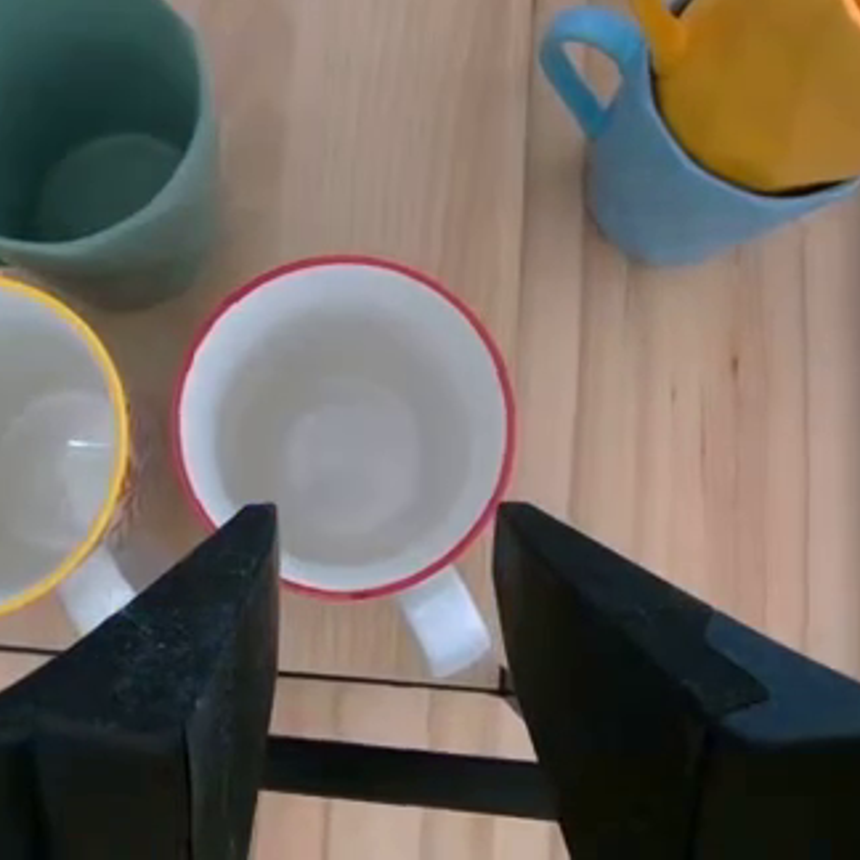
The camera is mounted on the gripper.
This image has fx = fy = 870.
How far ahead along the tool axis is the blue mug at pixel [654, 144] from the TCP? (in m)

0.203 meters

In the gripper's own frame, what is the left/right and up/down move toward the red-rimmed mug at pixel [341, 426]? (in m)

left 0.001 meters, down 0.070 meters

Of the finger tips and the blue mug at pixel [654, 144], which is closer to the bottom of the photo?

the finger tips

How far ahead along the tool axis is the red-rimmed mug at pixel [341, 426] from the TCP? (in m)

0.197 meters

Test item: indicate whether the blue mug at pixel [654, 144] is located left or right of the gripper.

right

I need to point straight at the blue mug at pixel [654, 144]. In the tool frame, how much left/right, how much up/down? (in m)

right 0.103 meters, up 0.030 meters

